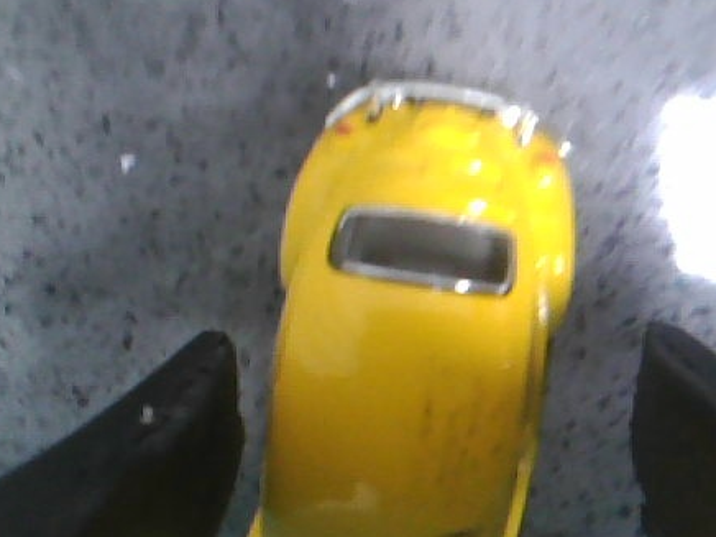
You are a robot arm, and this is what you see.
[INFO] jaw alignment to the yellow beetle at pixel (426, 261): left: 0.0 in, up: 1.0 in
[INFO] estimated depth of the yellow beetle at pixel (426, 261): 4.2 in
